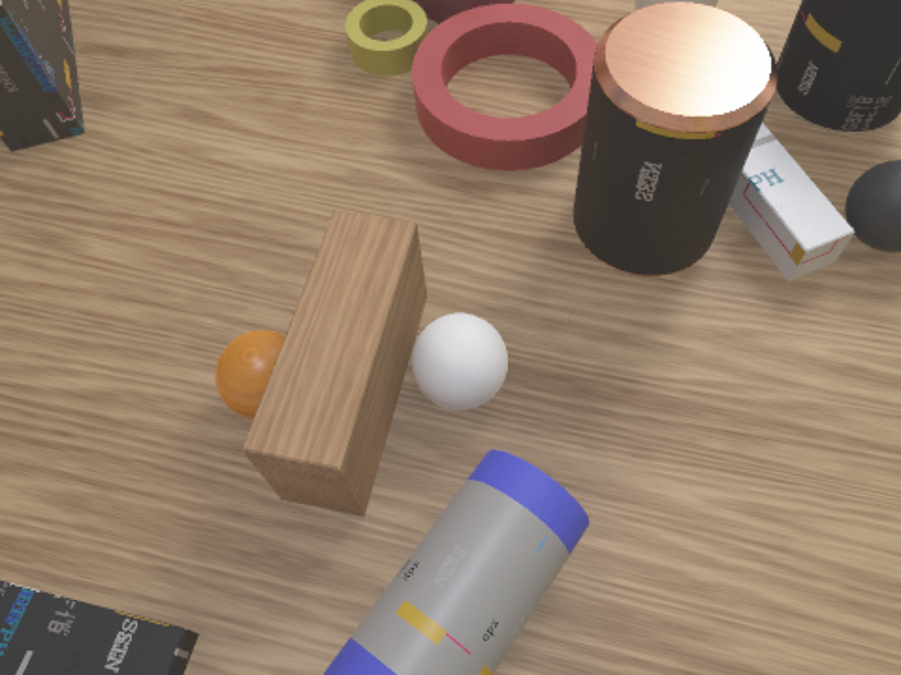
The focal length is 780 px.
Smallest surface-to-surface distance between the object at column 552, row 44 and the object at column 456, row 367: 10.8cm
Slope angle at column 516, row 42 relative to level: 90°
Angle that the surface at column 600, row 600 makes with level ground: 0°
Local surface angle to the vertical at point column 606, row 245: 0°
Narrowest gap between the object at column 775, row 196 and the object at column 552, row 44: 6.1cm
